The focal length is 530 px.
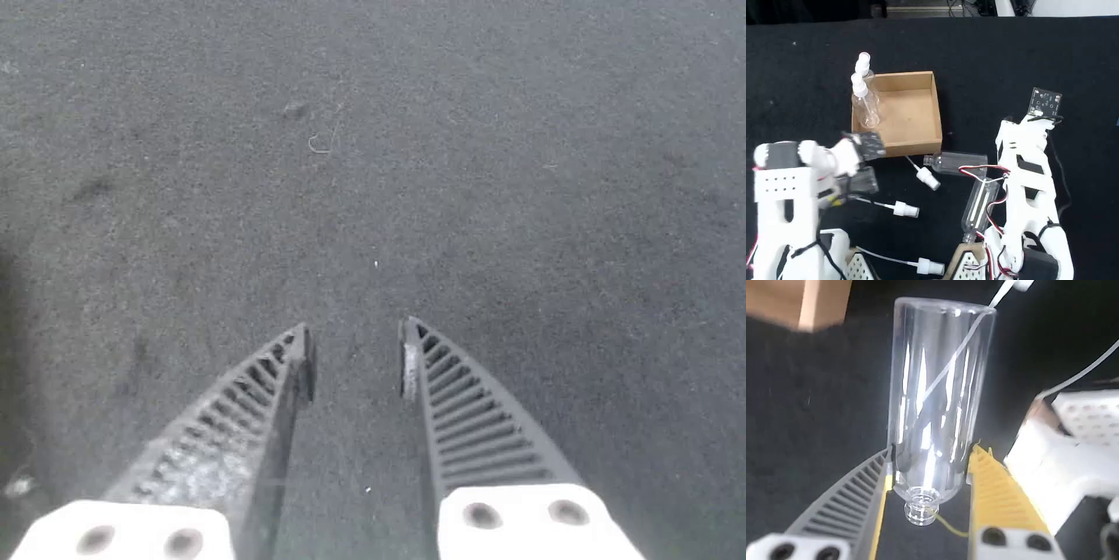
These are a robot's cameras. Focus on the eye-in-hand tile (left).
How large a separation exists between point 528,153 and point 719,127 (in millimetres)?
73

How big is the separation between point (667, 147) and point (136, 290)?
206 mm

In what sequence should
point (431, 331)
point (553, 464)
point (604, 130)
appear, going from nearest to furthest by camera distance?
point (553, 464) → point (431, 331) → point (604, 130)

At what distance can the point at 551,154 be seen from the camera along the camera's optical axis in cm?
20.5

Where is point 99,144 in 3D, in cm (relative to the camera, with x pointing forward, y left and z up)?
(22.2, 11.1, 5.4)

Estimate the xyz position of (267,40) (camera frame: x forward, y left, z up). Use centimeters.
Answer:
(24.1, 4.5, 10.6)

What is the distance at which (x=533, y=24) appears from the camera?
0.770ft

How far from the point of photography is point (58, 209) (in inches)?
8.23

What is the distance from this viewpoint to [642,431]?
0.16 metres

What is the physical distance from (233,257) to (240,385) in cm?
9.4

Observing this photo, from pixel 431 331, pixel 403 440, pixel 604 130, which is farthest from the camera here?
pixel 604 130

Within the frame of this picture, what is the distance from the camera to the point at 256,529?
8.5 centimetres

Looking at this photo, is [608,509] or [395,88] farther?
[395,88]

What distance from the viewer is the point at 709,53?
0.722 ft

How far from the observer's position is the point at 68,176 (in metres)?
0.22

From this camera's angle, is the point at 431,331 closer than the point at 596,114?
Yes

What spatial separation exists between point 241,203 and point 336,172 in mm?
39

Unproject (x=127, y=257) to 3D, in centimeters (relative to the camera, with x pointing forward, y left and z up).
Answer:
(19.8, 8.9, 0.6)

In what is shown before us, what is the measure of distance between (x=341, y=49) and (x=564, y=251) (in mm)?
132

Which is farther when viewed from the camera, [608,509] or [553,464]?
[608,509]

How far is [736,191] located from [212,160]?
198mm

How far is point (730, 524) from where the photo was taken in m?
0.15

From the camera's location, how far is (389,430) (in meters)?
0.17
